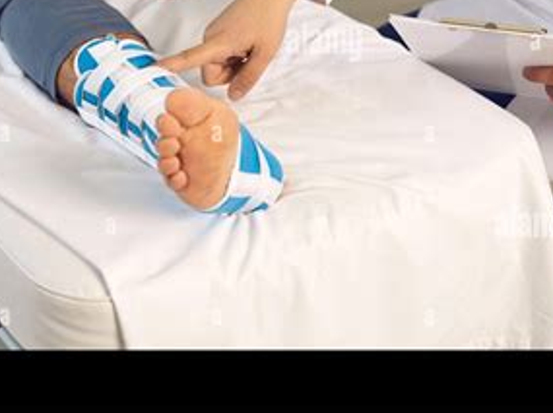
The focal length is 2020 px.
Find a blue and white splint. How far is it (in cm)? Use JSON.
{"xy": [140, 105], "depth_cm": 251.0}
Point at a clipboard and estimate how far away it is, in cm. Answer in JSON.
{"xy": [493, 51], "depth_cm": 274.7}
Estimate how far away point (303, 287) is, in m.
2.498
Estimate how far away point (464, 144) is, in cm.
266.5
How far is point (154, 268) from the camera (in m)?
2.434
